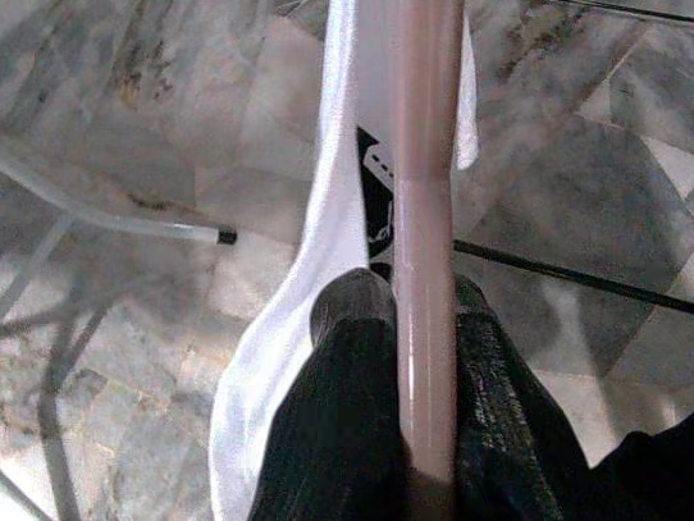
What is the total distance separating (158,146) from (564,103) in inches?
27.95

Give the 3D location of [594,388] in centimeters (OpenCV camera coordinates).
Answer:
(34.4, 17.8, 71.3)

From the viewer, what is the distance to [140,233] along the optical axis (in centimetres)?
85.3

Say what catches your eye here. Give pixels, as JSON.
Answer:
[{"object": "pale pink hanger", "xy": [429, 147]}]

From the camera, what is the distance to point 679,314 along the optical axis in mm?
743

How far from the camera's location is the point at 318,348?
0.07 meters

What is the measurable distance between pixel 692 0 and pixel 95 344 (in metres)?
1.20

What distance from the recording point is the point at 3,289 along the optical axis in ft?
2.72

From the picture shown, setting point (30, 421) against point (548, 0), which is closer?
point (30, 421)

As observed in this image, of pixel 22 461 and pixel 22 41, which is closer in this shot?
pixel 22 461

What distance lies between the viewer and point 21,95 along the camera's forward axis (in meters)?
0.97

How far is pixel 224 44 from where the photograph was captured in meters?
1.00

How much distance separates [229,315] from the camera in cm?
79.6

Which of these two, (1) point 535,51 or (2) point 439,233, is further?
(1) point 535,51

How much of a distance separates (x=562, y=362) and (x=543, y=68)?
1.732ft

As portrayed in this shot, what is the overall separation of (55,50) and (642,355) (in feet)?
3.79

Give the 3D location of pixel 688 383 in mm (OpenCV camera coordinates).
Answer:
(473, 170, 709)

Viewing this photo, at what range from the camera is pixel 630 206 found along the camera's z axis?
2.638 ft
